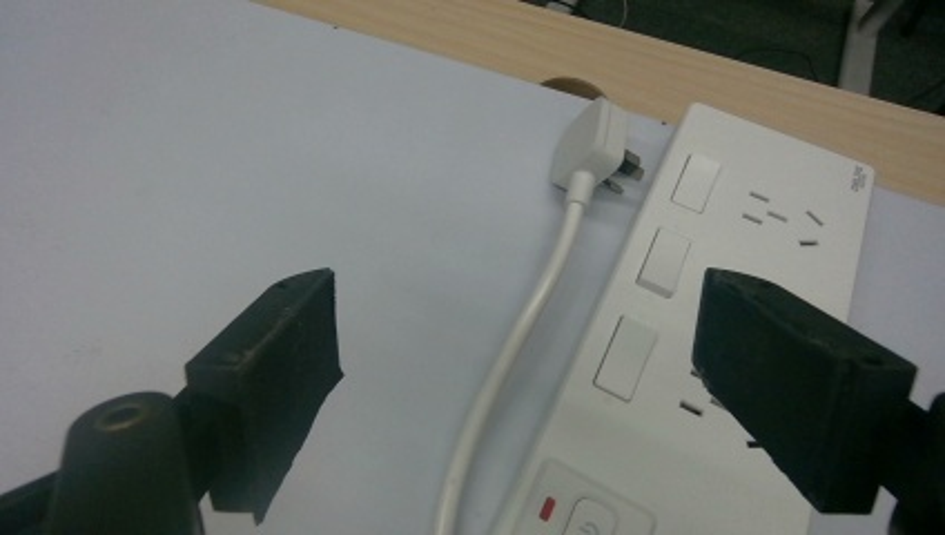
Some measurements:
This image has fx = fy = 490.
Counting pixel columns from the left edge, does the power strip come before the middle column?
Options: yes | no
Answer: no
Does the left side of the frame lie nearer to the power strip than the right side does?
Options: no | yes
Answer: no
